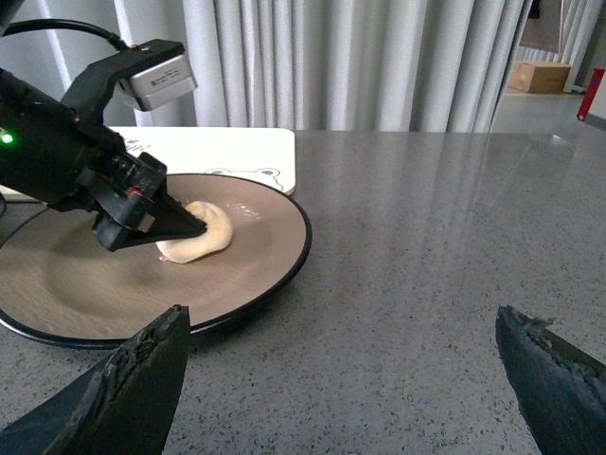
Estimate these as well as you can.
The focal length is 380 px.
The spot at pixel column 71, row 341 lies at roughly 192 millimeters from the camera.
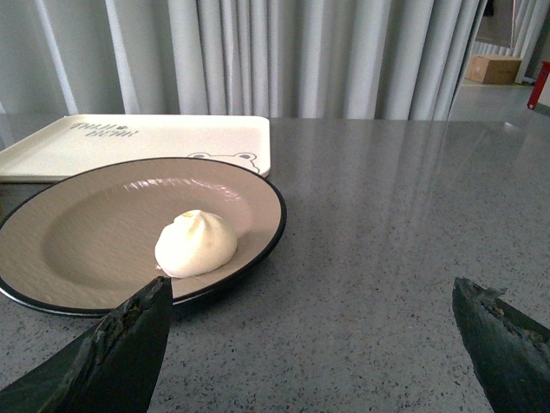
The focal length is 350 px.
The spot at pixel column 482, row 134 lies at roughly 650 millimeters from the camera.
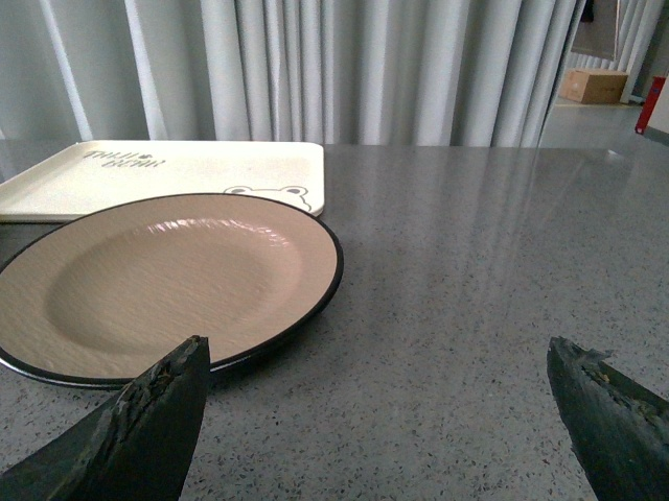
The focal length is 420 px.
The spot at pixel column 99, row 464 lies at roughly 64 millimeters from the camera.
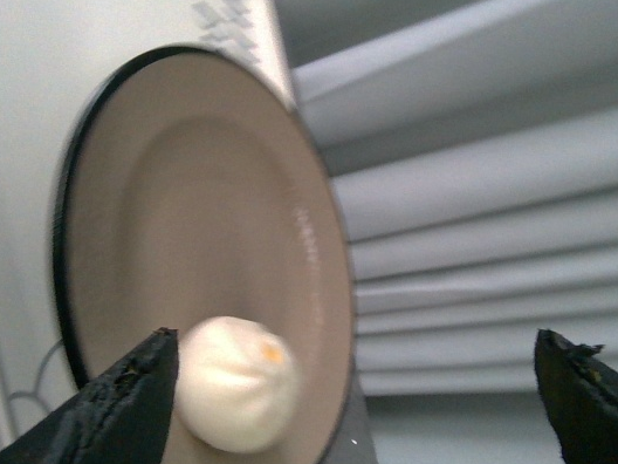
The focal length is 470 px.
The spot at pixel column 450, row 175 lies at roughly 382 millimeters from the camera.
